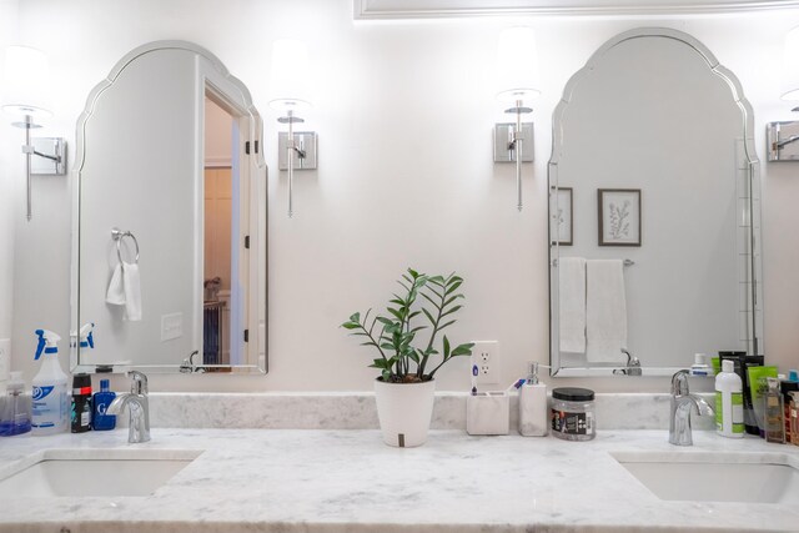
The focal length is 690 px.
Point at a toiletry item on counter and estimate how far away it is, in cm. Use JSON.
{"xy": [49, 388], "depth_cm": 167.9}
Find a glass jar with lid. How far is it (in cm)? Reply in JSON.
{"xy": [573, 413], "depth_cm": 162.1}
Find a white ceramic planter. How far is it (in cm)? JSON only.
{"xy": [405, 411], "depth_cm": 155.6}
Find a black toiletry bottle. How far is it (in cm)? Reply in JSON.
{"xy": [81, 403], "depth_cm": 168.0}
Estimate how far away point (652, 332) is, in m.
1.730
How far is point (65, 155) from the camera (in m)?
1.798
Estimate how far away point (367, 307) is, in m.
1.771
